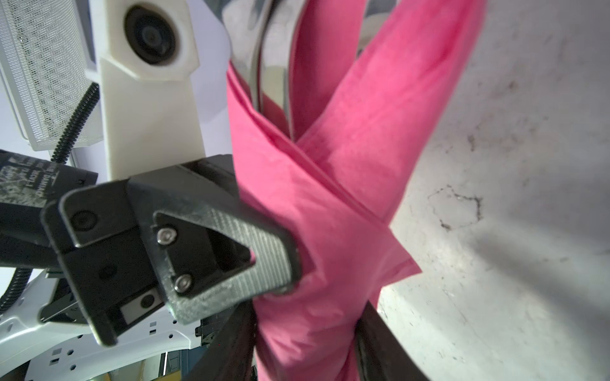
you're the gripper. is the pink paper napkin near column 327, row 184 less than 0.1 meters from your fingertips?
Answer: yes
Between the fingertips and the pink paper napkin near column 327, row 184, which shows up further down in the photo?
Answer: the fingertips
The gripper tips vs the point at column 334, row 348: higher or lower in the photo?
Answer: higher
